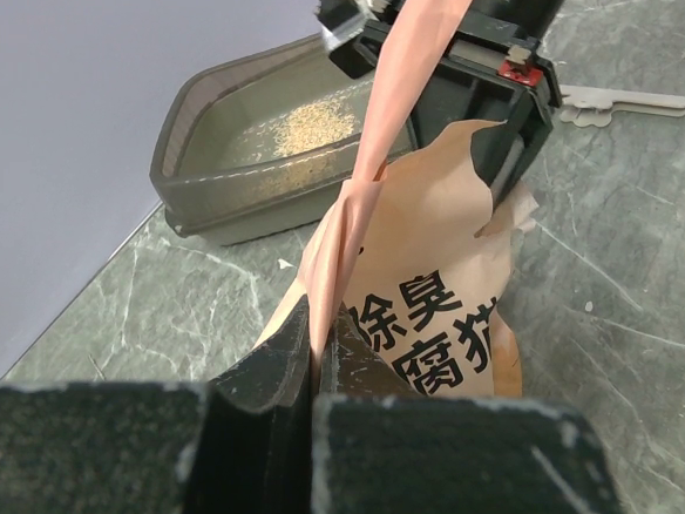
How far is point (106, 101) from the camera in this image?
0.617 metres

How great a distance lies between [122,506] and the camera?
2.9 cm

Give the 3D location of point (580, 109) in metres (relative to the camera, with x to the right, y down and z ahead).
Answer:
(0.225, -0.139, 0.429)

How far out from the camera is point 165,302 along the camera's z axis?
0.550 meters

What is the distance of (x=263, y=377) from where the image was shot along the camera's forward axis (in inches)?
3.29

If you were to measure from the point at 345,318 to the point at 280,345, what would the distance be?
25 millimetres

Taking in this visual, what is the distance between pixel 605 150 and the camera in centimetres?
39.7

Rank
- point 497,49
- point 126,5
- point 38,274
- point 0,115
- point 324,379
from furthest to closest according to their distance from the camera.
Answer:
point 38,274
point 126,5
point 0,115
point 497,49
point 324,379

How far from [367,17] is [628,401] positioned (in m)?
0.291

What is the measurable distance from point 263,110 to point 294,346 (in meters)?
0.611

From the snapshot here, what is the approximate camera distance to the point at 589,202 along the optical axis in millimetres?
377

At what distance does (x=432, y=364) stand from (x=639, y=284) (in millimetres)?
231

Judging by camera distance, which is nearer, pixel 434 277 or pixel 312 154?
pixel 434 277

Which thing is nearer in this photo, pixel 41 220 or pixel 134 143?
pixel 41 220

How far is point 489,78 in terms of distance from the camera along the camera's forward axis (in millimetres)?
208

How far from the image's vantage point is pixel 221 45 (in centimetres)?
69.7

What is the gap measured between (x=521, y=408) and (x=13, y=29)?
689 millimetres

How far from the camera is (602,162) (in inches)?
15.44

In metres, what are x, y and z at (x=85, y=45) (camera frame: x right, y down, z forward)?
(-0.328, -0.270, 0.579)

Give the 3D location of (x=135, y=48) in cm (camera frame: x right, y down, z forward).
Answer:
(-28.2, -28.4, 61.8)

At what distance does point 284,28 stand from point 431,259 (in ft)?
2.333

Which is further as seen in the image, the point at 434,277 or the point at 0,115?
the point at 0,115

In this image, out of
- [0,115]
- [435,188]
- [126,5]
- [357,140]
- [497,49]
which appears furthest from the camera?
[126,5]
